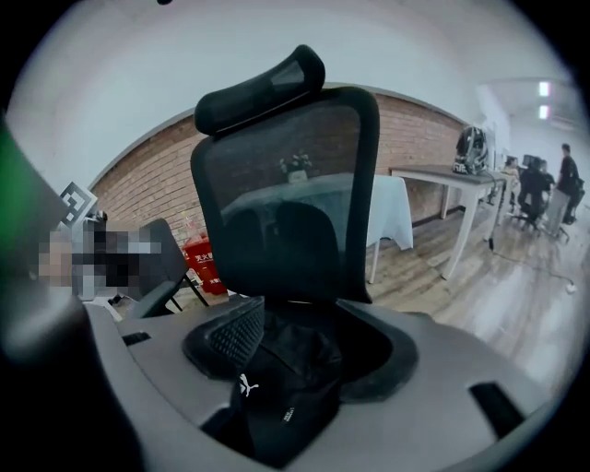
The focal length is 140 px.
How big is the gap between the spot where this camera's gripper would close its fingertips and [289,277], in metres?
0.239

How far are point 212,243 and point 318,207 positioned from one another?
0.328 m

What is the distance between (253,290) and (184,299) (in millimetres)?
1217

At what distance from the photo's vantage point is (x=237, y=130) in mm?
291

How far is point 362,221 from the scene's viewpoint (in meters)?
0.253

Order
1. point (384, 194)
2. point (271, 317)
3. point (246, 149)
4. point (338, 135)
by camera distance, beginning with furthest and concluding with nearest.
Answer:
point (384, 194) → point (271, 317) → point (246, 149) → point (338, 135)

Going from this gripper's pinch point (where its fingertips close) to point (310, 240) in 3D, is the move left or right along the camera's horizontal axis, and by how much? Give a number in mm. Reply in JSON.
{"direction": "right", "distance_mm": 34}

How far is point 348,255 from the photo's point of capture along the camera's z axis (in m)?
0.276

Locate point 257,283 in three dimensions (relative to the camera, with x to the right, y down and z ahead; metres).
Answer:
(-0.114, 0.144, 0.373)

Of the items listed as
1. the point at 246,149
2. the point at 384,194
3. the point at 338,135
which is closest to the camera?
the point at 338,135

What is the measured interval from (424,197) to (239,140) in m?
1.931

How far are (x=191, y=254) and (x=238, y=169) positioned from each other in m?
0.894

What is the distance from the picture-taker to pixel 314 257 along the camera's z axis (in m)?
0.301

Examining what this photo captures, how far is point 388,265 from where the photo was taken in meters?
1.009

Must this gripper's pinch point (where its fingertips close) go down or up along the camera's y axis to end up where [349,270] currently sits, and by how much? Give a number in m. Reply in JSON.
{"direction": "down", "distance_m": 0.028}

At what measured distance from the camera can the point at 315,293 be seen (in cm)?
33.1

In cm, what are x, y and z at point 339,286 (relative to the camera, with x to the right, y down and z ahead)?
(9.7, 12.4, 30.3)

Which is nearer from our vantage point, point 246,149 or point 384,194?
point 246,149

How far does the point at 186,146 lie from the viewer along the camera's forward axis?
732 millimetres

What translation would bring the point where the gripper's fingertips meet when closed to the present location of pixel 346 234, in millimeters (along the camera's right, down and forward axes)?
(104, -49, 162)

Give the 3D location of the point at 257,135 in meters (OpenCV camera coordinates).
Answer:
(-0.094, -0.227, 0.281)

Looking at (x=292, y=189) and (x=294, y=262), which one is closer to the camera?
(x=292, y=189)

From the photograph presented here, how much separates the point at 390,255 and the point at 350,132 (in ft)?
3.960

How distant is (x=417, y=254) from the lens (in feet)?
3.350

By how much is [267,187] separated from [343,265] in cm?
24.0

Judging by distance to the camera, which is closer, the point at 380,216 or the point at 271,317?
the point at 271,317

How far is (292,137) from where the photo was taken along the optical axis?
260 millimetres
